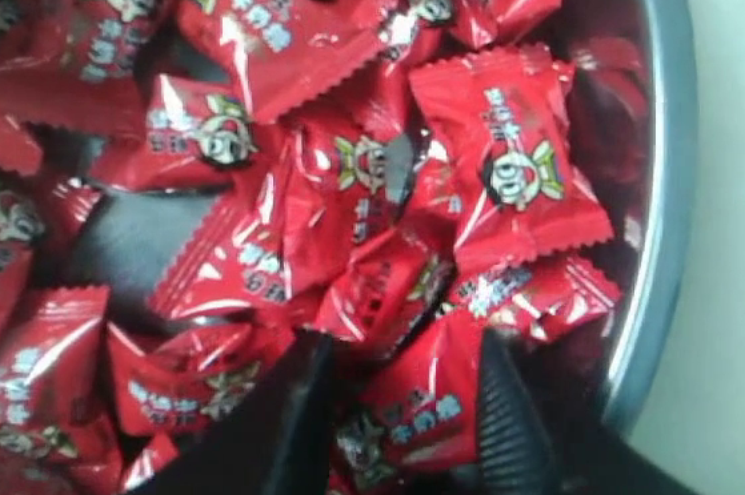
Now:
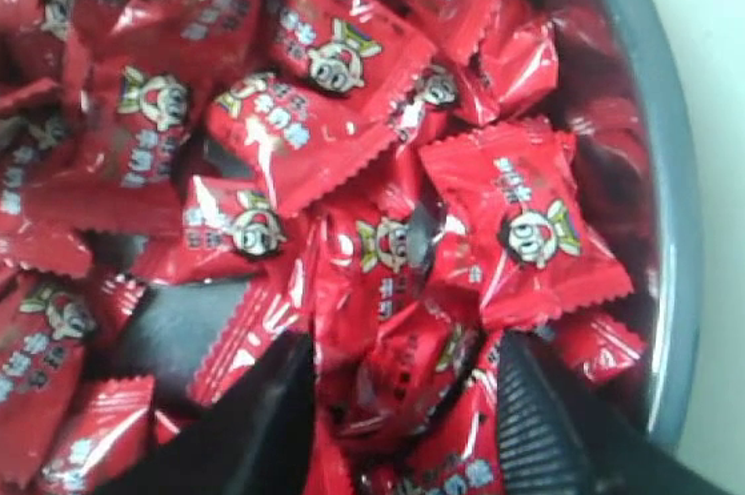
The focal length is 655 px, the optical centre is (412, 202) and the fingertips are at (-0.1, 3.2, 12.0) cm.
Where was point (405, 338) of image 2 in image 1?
[379, 264]
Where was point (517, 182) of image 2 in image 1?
[506, 118]
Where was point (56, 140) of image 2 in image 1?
[7, 23]
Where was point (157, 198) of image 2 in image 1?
[119, 96]
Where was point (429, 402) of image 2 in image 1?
[398, 331]
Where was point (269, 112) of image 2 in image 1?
[248, 10]
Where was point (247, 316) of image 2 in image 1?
[214, 228]
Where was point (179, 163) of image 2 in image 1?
[144, 61]
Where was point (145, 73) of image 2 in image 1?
out of view
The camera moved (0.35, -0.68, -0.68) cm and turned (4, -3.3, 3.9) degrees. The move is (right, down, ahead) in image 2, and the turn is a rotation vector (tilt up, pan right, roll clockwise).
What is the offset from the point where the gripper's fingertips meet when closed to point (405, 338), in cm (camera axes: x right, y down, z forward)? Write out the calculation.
Same point in image 1: (379, 264)
Lens distortion: small
With the camera's turn undone = (379, 264) rotated by (-4, 3.3, -3.9) degrees = (423, 311)
Disparity in y = 311 - 338 = -27 px
Pixels from centre = 311 - 202 = 109 px
Depth = (focal length * move down - pixels from centre * move ahead) / disparity = (655 * (-0.68) - 109 * (-0.68)) / (-27) = (-445.4 - (-74.12)) / (-27) = -371.28 / (-27) = 13.8 cm
Right of the camera = (x - centre x) * depth / focal length = (405 - 412) * 13.8 / 655 = -0.1 cm
Down from the camera = (y - centre y) * depth / focal length = (338 - 202) * 13.8 / 655 = 2.9 cm
From the fingertips = (right, down, depth) - fingertips = (-0.1, 2.9, 13.8) - (-0.1, 3.2, 12.0) = (0.0, -0.3, 1.8) cm
Would the fingertips close on that exact spot? no
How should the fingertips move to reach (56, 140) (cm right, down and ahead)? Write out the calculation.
Same point in image 1: (7, 23)
Lens distortion: small
With the camera's turn undone = (7, 23) rotated by (-4, 3.3, -3.9) degrees = (54, 101)
Disparity in y = 101 - 140 = -39 px
Pixels from centre = 101 - 202 = -101 px
Depth = (focal length * move down - pixels from centre * move ahead) / disparity = (655 * (-0.68) - (-101) * (-0.68)) / (-39) = (-445.4 - 68.68) / (-39) = -514.08 / (-39) = 13.2 cm
Right of the camera = (x - centre x) * depth / focal length = (56 - 412) * 13.2 / 655 = -7.2 cm
Down from the camera = (y - centre y) * depth / focal length = (140 - 202) * 13.2 / 655 = -1.2 cm
From the fingertips = (right, down, depth) - fingertips = (-7.2, -1.2, 13.2) - (-0.1, 3.2, 12.0) = (-7.1, -4.4, 1.2) cm
Would the fingertips close on that exact spot? no
